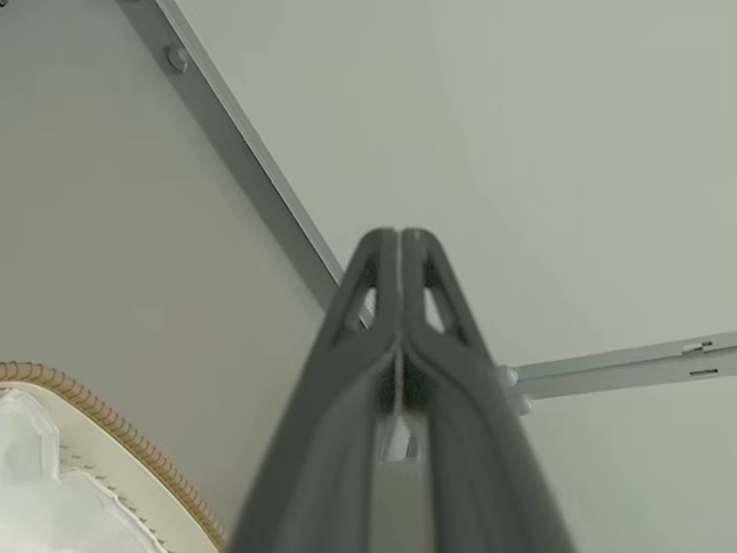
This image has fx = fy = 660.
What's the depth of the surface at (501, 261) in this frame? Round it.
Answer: 82 cm
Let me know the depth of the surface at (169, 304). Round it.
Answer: 70 cm
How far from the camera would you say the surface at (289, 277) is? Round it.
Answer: 91 cm
